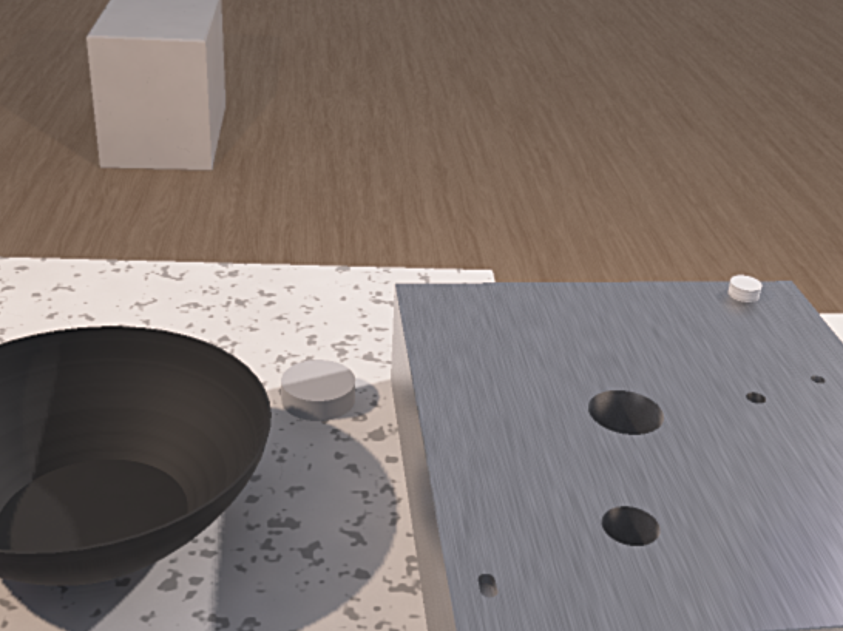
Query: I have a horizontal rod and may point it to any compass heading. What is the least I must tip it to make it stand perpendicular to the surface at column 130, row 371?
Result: About 32°
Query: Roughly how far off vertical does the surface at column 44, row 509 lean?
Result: About 90°
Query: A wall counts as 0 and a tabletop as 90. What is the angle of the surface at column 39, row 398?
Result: About 37°
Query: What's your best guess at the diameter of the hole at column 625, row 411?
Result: About 3 centimetres
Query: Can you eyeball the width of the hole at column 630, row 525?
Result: About 2 centimetres
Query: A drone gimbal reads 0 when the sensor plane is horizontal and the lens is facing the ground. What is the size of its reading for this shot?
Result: About 59°
